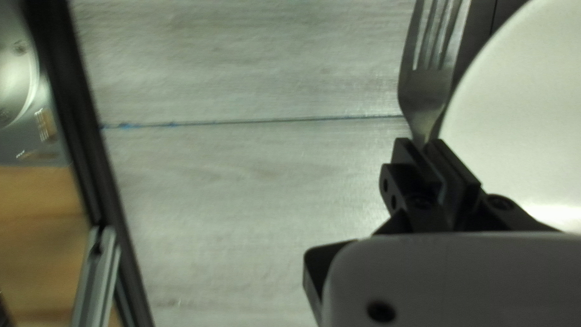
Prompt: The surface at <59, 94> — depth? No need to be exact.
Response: Around 26 cm.

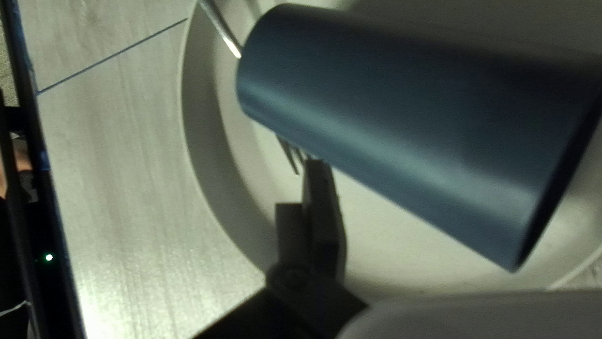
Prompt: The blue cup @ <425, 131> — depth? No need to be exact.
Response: Around 19 cm.

